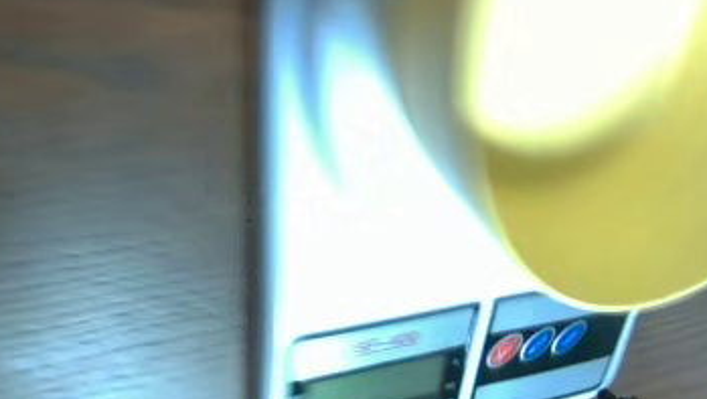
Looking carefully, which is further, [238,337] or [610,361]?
[610,361]

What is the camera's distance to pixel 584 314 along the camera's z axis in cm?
24.9

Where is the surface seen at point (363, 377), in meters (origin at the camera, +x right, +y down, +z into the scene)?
(0.003, 0.057, 0.213)

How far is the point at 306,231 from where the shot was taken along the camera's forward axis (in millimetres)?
183

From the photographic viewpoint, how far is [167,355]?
7.90 inches

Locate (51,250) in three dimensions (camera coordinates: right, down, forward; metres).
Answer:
(-0.084, 0.014, 0.175)

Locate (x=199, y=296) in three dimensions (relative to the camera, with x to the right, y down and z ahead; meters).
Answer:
(-0.048, 0.030, 0.200)

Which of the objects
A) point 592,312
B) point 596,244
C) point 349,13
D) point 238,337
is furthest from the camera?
point 592,312

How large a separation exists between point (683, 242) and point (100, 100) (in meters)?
0.156

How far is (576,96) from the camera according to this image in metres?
0.197

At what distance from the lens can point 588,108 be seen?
197mm

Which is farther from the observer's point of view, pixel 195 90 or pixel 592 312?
pixel 592 312

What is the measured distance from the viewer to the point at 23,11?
0.509ft

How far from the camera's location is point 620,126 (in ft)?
0.650

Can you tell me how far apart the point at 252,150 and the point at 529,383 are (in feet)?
0.460

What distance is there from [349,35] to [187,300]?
0.314 ft

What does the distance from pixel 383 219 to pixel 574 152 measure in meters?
0.058

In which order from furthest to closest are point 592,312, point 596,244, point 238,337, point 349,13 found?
point 592,312, point 238,337, point 596,244, point 349,13

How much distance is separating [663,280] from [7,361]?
0.177 metres

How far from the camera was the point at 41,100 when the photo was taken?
16.3cm

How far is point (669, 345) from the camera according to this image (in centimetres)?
31.3

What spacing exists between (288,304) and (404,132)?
2.34 inches

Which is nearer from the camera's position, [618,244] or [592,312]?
[618,244]
